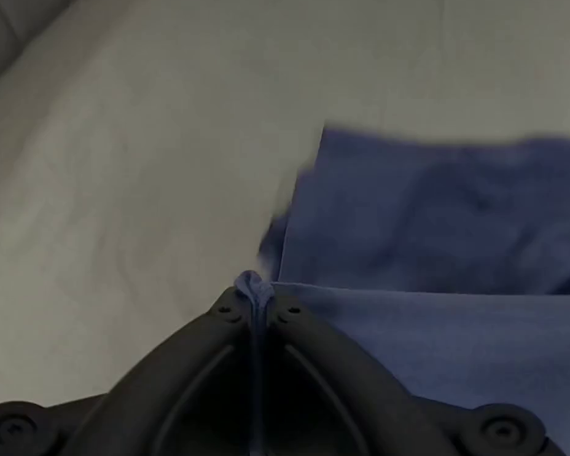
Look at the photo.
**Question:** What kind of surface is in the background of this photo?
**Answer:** It is a pale, plain surface that looks beige or greyish in the dim light.

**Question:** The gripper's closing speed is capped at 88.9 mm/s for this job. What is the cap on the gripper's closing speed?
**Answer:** 88.9 mm/s

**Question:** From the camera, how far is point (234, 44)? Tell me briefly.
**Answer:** Close to 34.2 cm.

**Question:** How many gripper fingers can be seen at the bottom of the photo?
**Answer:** Two fingers

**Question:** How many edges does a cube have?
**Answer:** 12 edges

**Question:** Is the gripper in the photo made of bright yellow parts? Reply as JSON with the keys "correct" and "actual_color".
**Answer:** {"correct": false, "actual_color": "black"}

